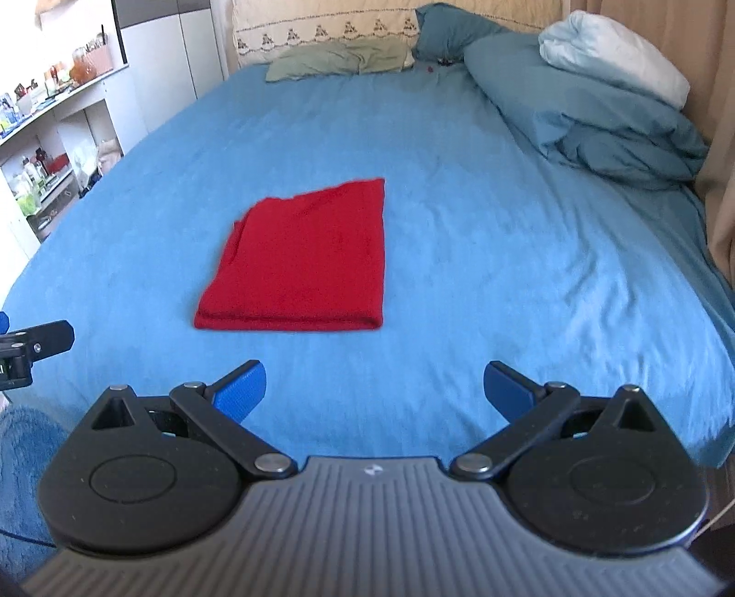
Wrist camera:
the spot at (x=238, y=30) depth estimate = 1.25m
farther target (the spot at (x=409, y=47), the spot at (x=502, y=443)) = The spot at (x=409, y=47)
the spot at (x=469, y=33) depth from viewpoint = 1.18m
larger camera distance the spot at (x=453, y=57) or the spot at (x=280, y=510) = The spot at (x=453, y=57)
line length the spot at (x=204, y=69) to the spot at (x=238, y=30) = 0.32m
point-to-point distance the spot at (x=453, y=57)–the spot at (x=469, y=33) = 0.17m
